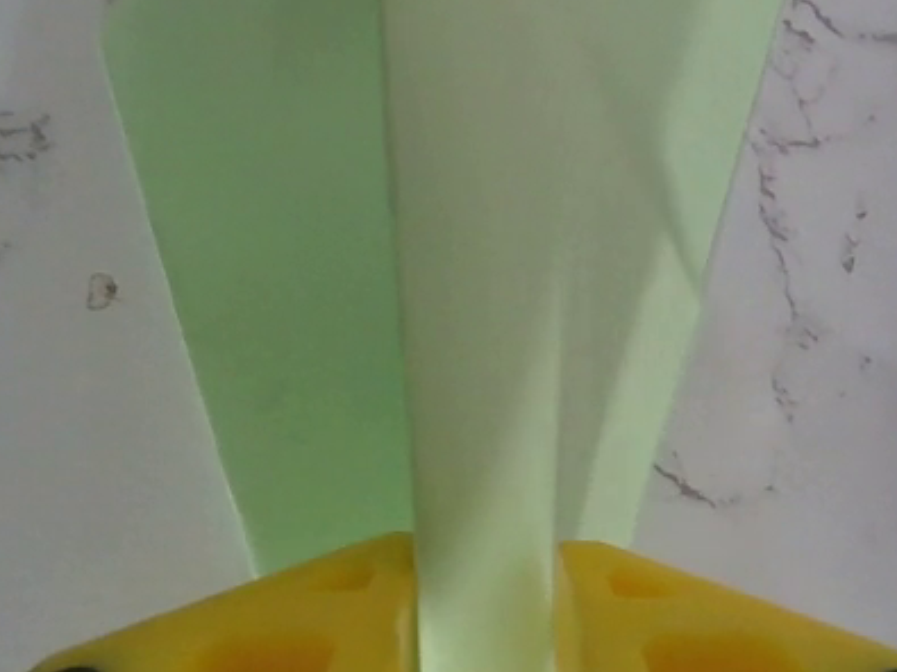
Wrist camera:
The lateral correction needed for the paper at [246, 26] is to the left.
The remaining forward travel before the fingers are even with the paper at [246, 26] is 6.6 cm.
Per the wrist feed, pointing the jaws at the paper at [246, 26] needs a move up.
